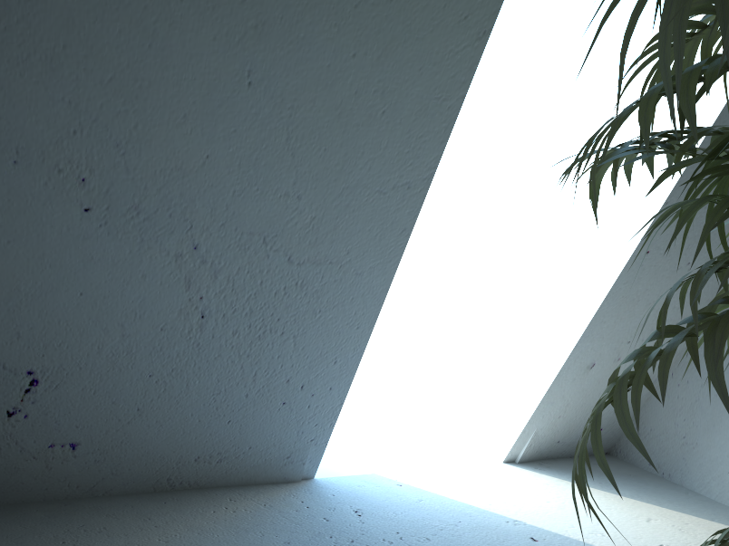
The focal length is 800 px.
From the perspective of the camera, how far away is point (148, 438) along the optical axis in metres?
2.07

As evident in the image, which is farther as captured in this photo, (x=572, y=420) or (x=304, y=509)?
(x=572, y=420)

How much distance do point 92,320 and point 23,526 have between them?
0.61 meters

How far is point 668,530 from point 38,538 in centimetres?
160

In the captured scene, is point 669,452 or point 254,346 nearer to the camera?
point 254,346

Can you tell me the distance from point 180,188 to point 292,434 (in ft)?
3.00

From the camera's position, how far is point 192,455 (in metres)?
2.18

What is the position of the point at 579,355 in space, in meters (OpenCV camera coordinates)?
(0.64, 0.24, 2.38)

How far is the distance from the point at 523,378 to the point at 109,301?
1.39 meters

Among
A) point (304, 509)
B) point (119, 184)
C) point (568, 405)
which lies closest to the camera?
point (119, 184)

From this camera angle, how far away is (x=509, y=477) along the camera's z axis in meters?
2.53

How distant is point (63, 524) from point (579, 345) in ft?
4.84

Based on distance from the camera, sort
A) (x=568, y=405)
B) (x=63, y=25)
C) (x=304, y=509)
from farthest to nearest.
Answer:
(x=568, y=405) → (x=304, y=509) → (x=63, y=25)

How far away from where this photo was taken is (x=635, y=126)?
6.99 ft

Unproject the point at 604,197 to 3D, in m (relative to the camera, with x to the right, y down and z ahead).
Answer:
(0.66, -0.21, 2.24)

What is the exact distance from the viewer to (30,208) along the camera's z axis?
59.6 inches

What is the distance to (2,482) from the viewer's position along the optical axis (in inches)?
79.6

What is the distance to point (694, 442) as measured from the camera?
2.50 meters

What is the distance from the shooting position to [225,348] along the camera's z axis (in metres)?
1.93

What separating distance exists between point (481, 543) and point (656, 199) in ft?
3.19

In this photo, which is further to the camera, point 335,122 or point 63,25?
point 335,122

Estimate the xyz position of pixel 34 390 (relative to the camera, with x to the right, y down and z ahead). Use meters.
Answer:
(-0.76, 0.27, 1.84)

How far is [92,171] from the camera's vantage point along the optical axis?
1.50 m
